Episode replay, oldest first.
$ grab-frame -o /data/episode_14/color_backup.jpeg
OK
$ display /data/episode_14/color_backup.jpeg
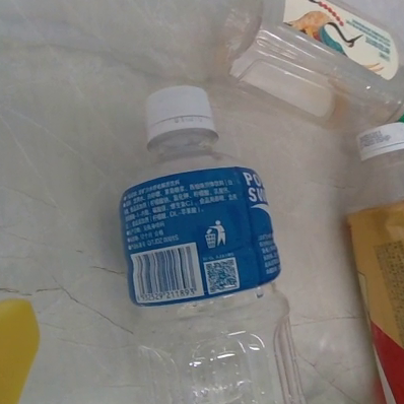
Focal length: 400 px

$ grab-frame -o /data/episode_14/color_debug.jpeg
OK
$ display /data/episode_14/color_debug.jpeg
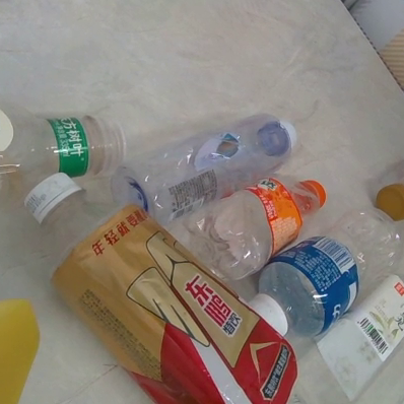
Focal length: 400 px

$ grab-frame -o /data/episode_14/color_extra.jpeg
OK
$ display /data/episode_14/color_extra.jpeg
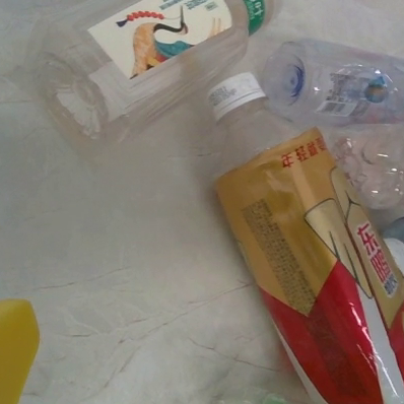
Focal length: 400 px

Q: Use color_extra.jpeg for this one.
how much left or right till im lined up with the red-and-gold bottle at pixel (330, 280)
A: Right: 2 inches
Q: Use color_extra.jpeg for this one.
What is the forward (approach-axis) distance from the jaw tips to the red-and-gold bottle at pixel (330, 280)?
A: 3 inches
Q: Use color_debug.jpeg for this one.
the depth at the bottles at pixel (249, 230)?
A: 11 inches
